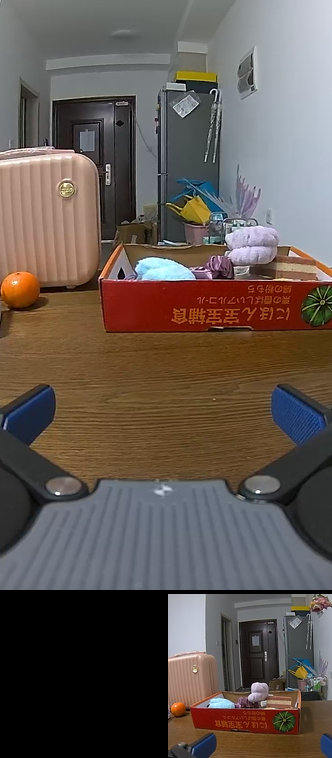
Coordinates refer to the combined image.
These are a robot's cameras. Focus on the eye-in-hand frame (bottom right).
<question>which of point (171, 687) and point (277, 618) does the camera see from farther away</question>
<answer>point (277, 618)</answer>
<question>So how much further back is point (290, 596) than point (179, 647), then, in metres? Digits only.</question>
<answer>1.10</answer>
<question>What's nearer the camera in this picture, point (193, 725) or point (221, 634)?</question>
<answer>point (193, 725)</answer>
